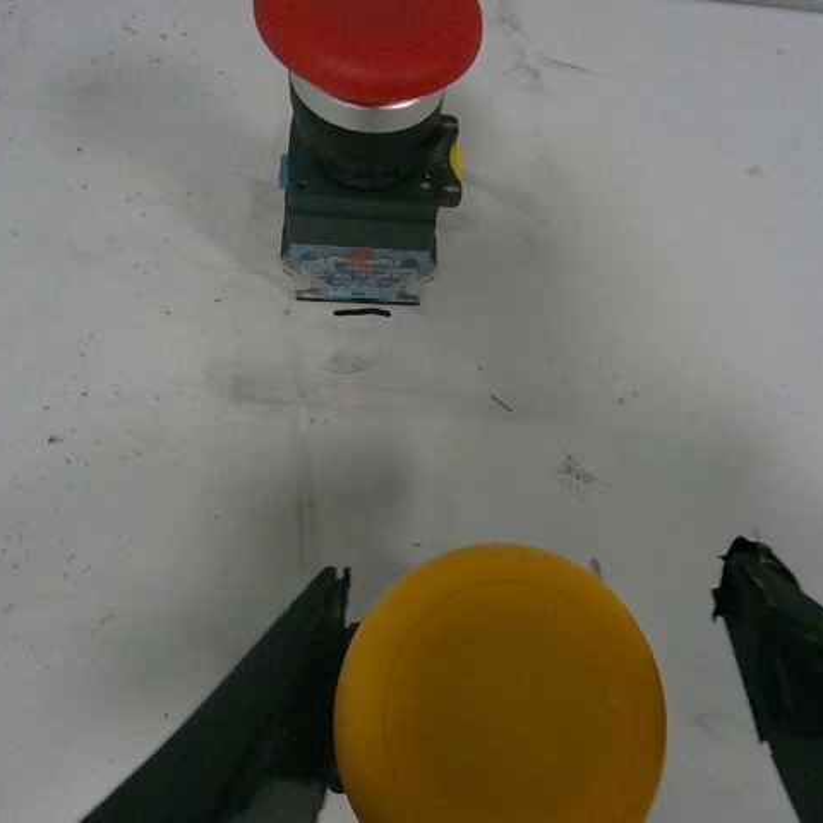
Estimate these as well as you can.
Query: how far forward along the approach axis is the red button at x=372, y=52 relative to the finger tips
Report lengths in mm. No need to be exact.
Result: 54 millimetres.
Query: how far sideways is the red button at x=372, y=52 from the tool tip
Report lengths in mm. No need to be exact.
Result: Left by 21 millimetres.
Query: What distance is the yellow button at x=503, y=702 from the robot's fingertips (mm)? No need to be exact.
Result: 27 millimetres.
Query: Going by the picture from the wrist, should the gripper shift up or shift down to point at the red button at x=372, y=52?
Result: Up.
